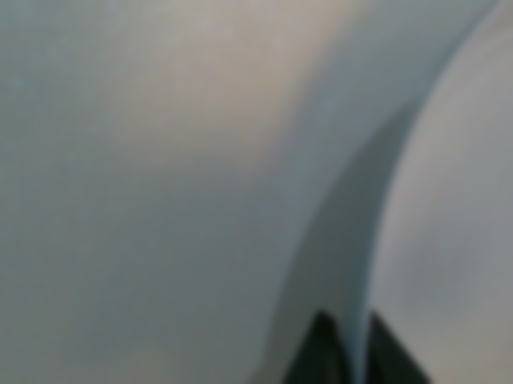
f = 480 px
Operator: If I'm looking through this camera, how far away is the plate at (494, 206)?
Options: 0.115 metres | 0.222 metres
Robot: 0.115 metres
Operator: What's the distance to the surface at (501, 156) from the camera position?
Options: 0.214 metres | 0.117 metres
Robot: 0.117 metres
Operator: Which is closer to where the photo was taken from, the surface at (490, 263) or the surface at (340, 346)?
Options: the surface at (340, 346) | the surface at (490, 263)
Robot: the surface at (340, 346)
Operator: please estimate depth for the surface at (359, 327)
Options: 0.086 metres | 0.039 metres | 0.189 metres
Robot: 0.086 metres
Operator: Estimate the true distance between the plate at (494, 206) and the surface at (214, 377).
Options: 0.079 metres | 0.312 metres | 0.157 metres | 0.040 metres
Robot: 0.079 metres
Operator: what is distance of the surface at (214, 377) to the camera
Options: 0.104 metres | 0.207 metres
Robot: 0.104 metres
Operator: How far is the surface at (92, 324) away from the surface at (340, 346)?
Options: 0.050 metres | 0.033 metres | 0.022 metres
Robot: 0.050 metres
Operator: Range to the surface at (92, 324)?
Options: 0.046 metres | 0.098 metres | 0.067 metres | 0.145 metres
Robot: 0.098 metres
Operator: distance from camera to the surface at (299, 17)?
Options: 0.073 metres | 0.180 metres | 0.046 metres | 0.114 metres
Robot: 0.114 metres
